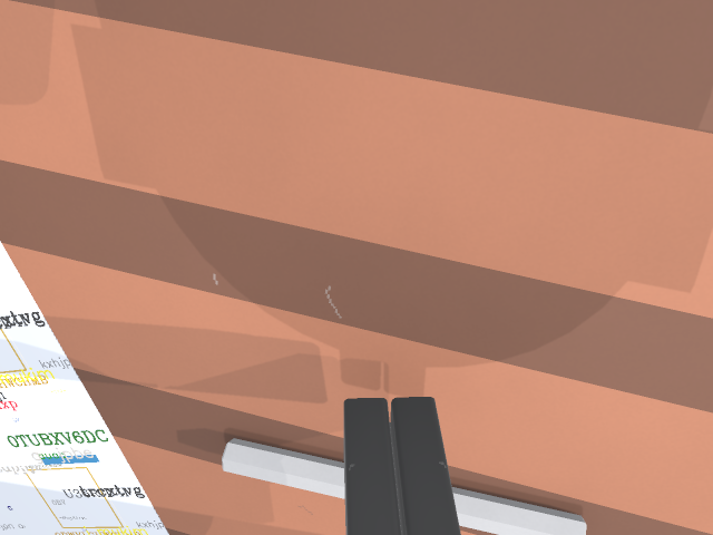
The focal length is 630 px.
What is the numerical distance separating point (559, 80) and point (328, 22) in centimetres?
3.8

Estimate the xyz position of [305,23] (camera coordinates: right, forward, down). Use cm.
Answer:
(-0.8, 10.2, -3.9)

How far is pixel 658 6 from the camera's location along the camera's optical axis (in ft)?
0.297

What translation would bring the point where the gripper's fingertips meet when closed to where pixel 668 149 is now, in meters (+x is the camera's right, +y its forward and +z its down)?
(0.043, -0.024, -0.049)

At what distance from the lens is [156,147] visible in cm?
11.9

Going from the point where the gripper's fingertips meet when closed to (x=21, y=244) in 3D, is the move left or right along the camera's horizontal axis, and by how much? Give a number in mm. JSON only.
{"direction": "left", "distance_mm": 79}

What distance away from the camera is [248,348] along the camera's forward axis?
139mm

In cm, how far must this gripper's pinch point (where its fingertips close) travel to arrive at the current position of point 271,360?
3.1

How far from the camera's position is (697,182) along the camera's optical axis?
0.101 meters

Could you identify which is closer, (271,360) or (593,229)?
(593,229)

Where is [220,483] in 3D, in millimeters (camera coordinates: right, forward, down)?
(-35, 163, 56)

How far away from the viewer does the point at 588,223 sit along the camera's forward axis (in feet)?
0.356

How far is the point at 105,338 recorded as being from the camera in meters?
0.147

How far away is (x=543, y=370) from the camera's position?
12.5 centimetres

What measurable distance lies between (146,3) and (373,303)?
6.7cm

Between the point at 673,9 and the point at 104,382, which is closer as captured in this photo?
the point at 673,9

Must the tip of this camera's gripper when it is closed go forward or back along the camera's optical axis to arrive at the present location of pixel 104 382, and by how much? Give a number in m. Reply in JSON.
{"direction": "forward", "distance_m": 0.031}

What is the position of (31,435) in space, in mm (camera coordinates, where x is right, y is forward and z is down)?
(-87, 170, 45)

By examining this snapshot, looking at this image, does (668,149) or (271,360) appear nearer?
(668,149)

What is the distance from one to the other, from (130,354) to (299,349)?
42 mm

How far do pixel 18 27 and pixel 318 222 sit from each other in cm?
6.4

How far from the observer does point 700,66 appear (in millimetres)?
93

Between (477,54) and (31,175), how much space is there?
0.298 ft

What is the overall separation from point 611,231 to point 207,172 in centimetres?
7.3

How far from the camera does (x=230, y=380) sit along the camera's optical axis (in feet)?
0.475
